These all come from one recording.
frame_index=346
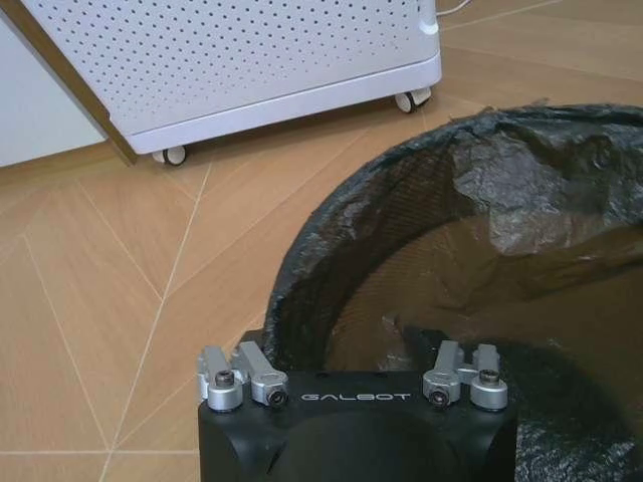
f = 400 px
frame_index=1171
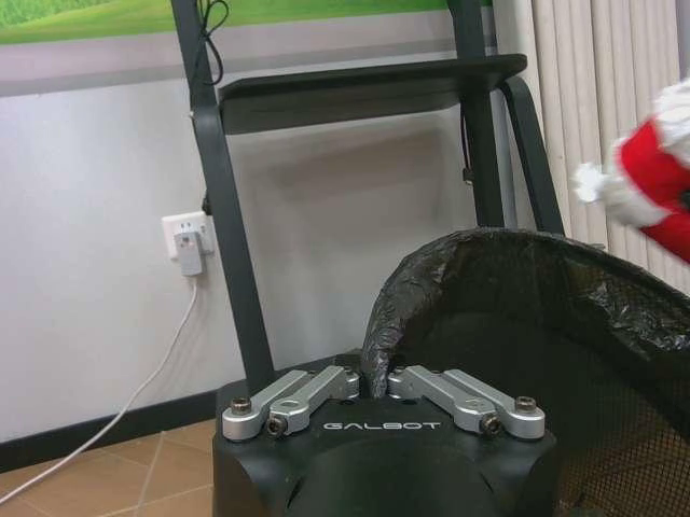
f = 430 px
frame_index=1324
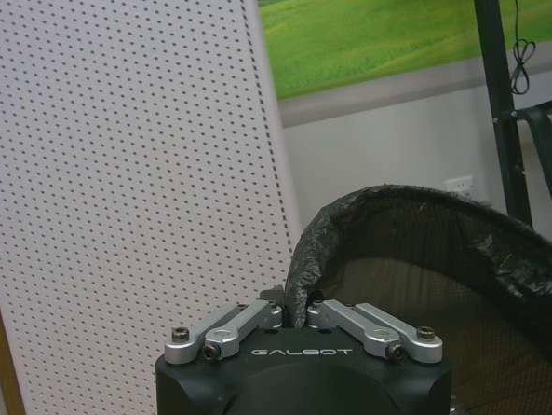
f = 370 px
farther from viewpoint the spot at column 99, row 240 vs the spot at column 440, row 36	the spot at column 440, row 36
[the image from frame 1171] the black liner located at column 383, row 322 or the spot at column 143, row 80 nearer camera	the black liner located at column 383, row 322
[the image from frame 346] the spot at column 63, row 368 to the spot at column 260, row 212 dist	350 mm
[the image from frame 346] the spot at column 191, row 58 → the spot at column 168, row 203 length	248 mm
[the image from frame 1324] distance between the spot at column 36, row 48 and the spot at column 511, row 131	1060 mm
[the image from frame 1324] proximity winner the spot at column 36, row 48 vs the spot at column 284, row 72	the spot at column 36, row 48
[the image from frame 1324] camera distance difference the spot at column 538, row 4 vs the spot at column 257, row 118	473 mm
